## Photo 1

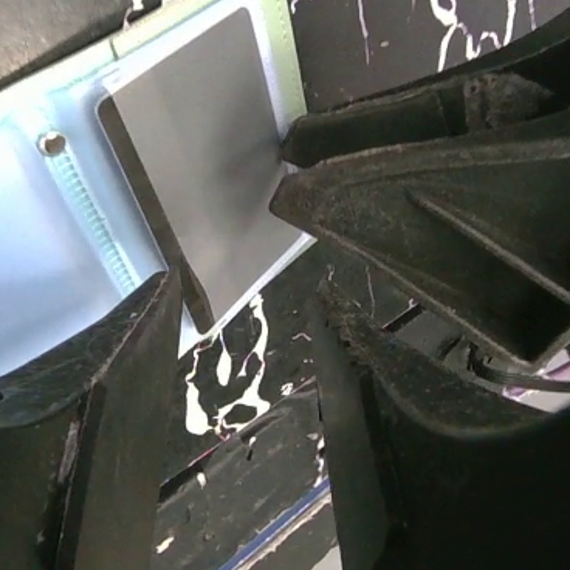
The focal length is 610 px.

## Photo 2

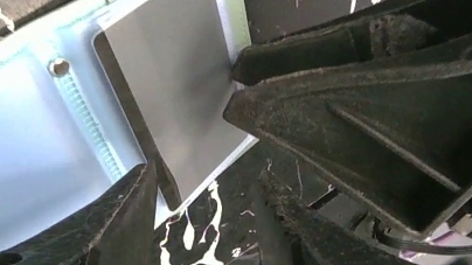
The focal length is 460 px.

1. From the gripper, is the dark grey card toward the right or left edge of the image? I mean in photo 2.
Left
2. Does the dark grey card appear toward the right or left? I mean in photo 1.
Left
